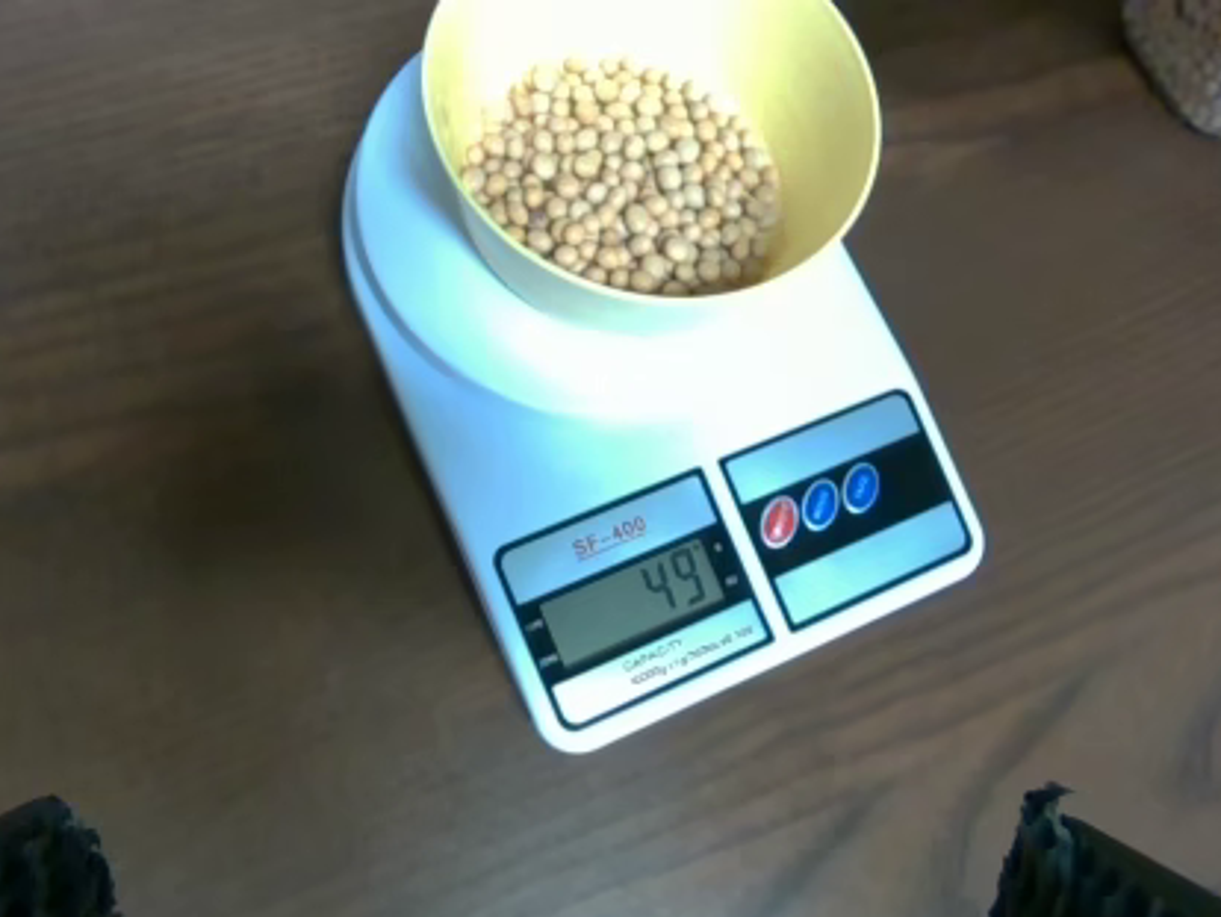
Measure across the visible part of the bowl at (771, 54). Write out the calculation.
Physical span ≈ 11.4 cm
Edge pixels: (446, 166), (874, 166)
Span in the image = 874 - 446 = 428 px
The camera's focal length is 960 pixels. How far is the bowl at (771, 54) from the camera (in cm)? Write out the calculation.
Distance = focal length * physical span / span in the image = 960 * 11.4 / 428 = 25.6 cm
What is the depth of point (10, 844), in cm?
8.4
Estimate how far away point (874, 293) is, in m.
0.330
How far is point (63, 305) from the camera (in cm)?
29.2
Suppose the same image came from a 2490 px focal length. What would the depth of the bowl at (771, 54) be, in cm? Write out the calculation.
Distance = focal length * physical span / span in the image = 2490 * 11.4 / 428 = 66.3 cm
